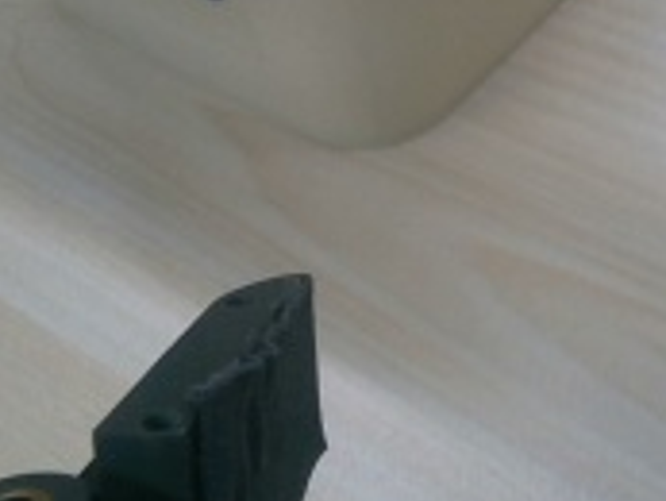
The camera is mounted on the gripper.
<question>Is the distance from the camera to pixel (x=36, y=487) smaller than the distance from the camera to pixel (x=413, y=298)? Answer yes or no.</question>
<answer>yes</answer>
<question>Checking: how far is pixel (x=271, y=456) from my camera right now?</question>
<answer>roughly 8.5 centimeters</answer>
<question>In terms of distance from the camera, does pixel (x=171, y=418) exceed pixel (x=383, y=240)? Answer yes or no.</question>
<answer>no</answer>
